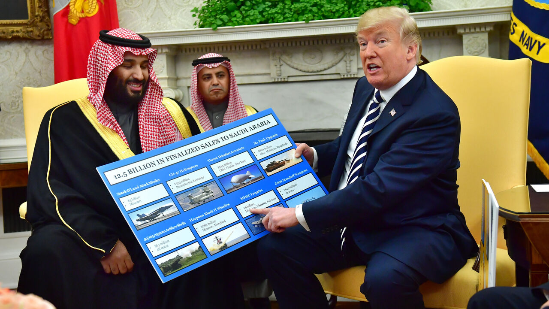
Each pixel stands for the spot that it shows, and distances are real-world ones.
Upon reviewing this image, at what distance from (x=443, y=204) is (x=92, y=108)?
1792mm

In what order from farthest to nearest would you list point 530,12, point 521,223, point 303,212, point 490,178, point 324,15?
point 324,15, point 530,12, point 490,178, point 303,212, point 521,223

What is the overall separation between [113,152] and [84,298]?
0.71 meters

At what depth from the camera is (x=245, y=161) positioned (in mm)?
2254

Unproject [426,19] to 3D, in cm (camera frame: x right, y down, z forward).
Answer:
(128, -114, 414)

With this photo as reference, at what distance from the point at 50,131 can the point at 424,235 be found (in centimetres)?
183

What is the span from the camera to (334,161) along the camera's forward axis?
100 inches

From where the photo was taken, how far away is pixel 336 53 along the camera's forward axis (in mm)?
4520

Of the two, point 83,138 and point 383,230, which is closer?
point 383,230

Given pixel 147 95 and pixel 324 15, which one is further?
pixel 324 15

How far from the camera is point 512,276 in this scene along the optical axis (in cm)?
202

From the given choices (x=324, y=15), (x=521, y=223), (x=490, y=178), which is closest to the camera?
(x=521, y=223)

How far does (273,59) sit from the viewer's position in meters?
4.59

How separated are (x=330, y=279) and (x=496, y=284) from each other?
68 cm

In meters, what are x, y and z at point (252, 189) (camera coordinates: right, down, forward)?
(-0.10, 0.16, 2.19)

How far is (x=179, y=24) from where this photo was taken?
470 centimetres

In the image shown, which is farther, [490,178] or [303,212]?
[490,178]

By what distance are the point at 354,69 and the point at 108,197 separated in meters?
2.83

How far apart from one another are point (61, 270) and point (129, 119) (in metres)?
0.90

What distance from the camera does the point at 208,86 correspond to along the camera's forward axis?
3336 millimetres

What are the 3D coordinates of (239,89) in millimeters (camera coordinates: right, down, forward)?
(-341, -622, 4723)

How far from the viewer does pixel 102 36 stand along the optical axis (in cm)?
254

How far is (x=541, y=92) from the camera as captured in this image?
3.25 meters
